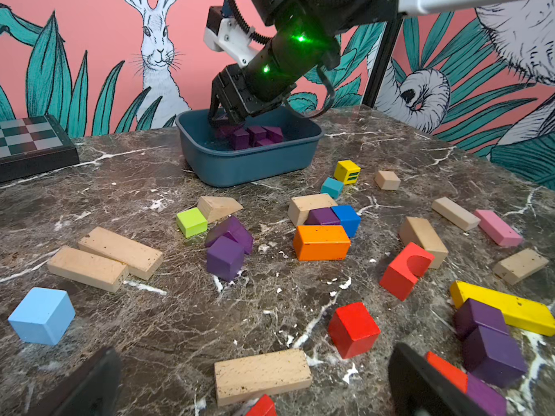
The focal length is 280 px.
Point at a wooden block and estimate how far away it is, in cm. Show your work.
Pixel: (272, 374)
Edges: (216, 385), (307, 364)
Apparent size = √((307 - 216)² + (385 - 364)²) = 93 px
Physical size ≈ 7.3 cm
Distance = focal length · physical size / apparent size = 280 · 7.3 / 93 = 22.0 cm
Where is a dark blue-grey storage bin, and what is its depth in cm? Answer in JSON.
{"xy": [223, 167], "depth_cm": 40.5}
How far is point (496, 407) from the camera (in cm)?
20.7
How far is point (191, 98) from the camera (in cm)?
61.8
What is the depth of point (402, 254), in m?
0.313
